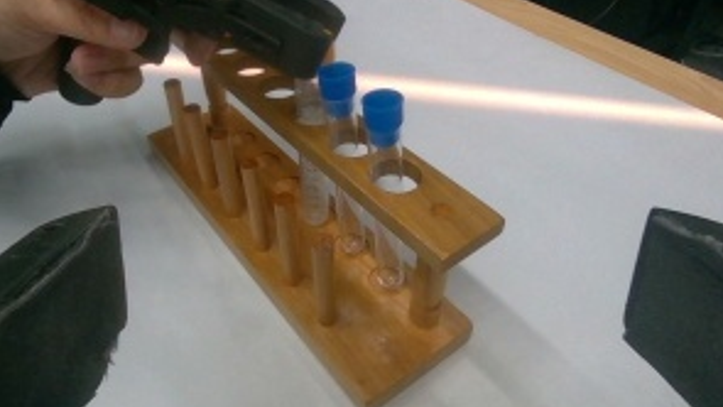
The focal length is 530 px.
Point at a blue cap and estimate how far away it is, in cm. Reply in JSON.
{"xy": [383, 101], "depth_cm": 20.7}
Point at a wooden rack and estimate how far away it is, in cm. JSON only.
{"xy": [381, 334], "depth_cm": 25.2}
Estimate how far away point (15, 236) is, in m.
0.32
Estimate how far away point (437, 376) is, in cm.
25.3
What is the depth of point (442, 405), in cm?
24.2
